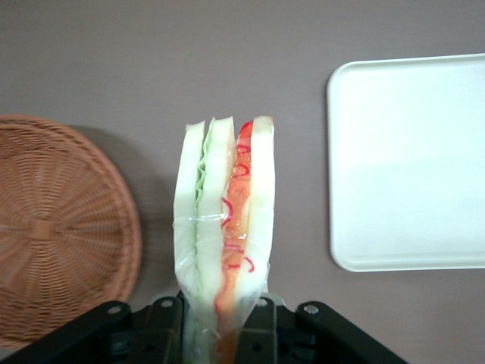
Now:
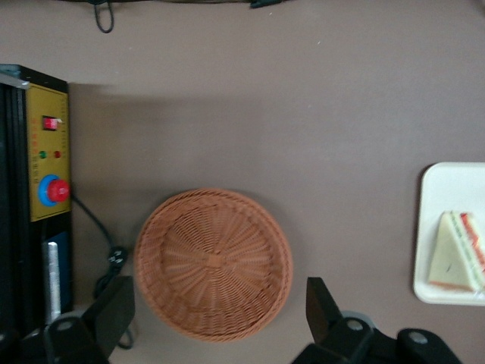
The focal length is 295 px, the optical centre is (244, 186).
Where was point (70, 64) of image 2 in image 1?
out of view
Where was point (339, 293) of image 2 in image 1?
hidden
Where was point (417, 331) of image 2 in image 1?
on the gripper
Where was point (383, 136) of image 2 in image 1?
[268, 31]
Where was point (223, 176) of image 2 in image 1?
[48, 106]
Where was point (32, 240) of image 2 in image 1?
out of view
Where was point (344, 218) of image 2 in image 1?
hidden
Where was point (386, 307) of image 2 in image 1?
[296, 283]
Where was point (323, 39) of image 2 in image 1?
out of view
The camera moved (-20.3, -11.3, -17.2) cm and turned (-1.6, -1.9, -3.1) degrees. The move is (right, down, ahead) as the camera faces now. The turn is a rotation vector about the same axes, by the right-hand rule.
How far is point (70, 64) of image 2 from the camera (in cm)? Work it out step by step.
Match in image 1: out of view, so can't triangulate
Estimated depth ~ 57.3 cm
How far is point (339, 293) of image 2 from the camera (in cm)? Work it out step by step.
Match in image 1: hidden, so can't triangulate
Estimated depth ~ 57.8 cm
